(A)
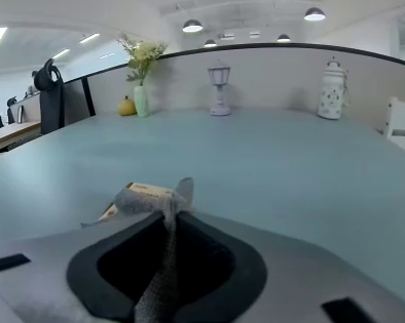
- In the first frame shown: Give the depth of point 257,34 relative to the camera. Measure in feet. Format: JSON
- {"result_ft": 14.1}
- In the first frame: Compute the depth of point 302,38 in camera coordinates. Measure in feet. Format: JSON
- {"result_ft": 13.4}
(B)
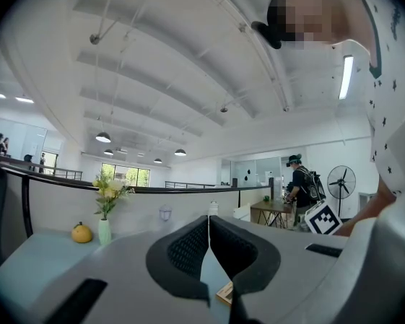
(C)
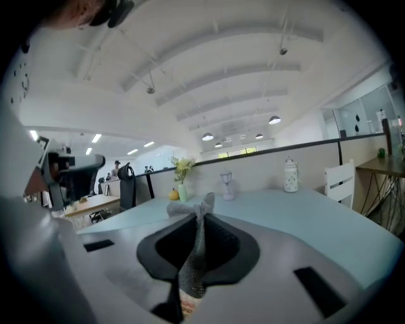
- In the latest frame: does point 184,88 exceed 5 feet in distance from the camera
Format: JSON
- {"result": true}
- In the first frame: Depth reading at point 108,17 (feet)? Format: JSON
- {"result_ft": 6.5}
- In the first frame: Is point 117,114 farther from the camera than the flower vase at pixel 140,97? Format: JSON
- {"result": true}
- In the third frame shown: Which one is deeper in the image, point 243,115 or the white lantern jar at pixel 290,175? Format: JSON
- {"result": "point 243,115"}
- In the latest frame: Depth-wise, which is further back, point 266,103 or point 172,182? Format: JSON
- {"result": "point 266,103"}
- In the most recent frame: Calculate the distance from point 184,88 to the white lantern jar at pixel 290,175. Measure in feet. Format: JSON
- {"result_ft": 12.2}
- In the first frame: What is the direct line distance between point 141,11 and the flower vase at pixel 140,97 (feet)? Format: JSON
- {"result_ft": 14.6}
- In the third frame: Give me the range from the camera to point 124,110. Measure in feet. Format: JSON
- {"result_ft": 6.9}
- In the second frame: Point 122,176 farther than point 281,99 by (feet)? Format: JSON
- {"result_ft": 7.6}
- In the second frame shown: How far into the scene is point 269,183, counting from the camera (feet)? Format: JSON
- {"result_ft": 9.9}
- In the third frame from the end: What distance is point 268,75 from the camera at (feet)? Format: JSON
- {"result_ft": 1.7}
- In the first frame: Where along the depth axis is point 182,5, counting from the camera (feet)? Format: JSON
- {"result_ft": 10.3}
